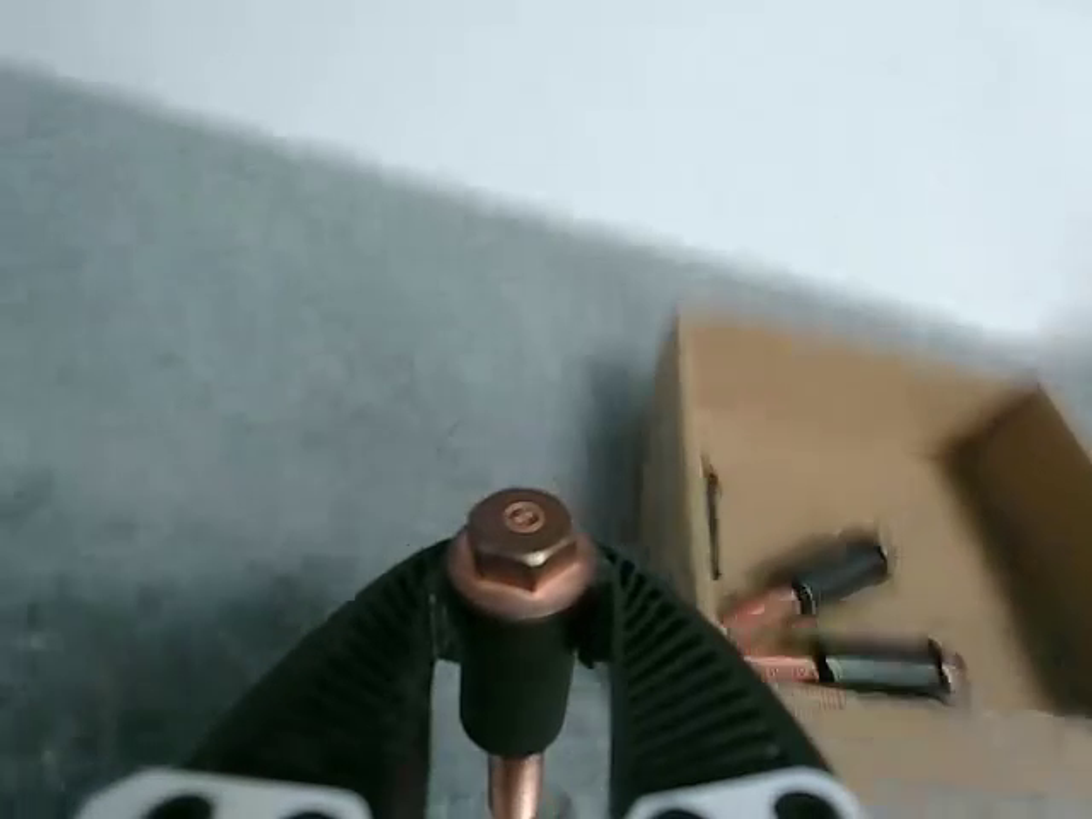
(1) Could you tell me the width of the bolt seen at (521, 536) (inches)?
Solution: The width across the bolt seen at (521, 536) works out to 0.6in.
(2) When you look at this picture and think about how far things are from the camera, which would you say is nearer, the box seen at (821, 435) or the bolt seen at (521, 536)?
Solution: In this photo, of the box seen at (821, 435) and the bolt seen at (521, 536), the one closer to the camera is the bolt.
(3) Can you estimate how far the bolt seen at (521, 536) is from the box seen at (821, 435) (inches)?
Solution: The segment joining the box seen at (821, 435) and the bolt seen at (521, 536) has a length of 9.6in.
